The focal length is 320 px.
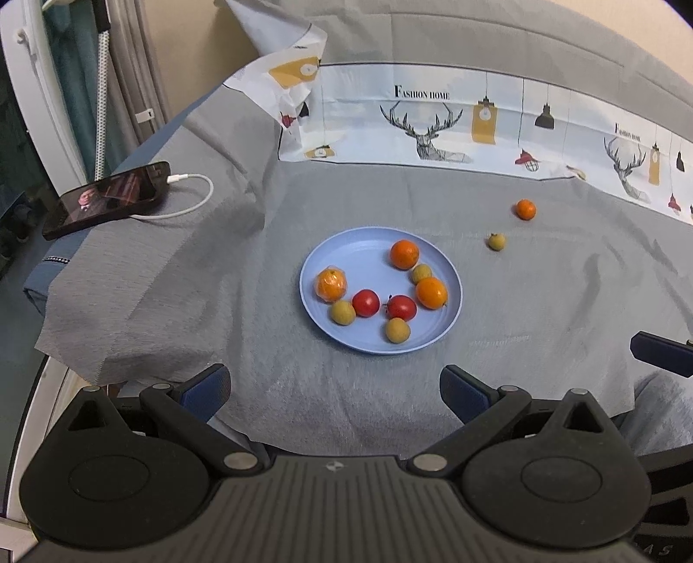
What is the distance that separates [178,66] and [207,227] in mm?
844

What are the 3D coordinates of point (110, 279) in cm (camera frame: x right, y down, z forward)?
(-19.3, -0.9, 22.4)

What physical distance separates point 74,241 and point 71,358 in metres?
0.123

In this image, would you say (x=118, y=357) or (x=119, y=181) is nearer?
(x=118, y=357)

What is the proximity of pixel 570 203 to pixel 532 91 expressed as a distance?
0.964ft

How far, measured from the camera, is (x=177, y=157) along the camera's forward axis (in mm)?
328

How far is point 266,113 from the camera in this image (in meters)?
0.484

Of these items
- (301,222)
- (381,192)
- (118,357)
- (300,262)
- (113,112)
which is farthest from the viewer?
(113,112)

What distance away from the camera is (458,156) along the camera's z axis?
630 mm

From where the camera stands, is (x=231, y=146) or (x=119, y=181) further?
(x=231, y=146)

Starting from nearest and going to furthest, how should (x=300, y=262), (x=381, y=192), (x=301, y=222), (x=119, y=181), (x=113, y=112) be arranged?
(x=119, y=181), (x=300, y=262), (x=301, y=222), (x=381, y=192), (x=113, y=112)

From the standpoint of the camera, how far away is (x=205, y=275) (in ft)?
1.037

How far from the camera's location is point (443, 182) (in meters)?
0.563

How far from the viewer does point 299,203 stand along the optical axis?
0.527m

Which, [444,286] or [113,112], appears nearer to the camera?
[444,286]

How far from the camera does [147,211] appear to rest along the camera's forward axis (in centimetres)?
27.0

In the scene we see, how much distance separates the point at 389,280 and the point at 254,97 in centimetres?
39.9

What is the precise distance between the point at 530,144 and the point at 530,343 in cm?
56.6

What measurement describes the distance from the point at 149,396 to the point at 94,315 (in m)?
0.183

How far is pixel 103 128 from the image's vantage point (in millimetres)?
512

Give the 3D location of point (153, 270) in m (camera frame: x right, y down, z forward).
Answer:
(-0.160, -0.016, 0.247)

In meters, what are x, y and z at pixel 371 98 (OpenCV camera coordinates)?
(0.075, -0.428, 0.632)

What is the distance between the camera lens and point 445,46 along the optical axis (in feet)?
1.736
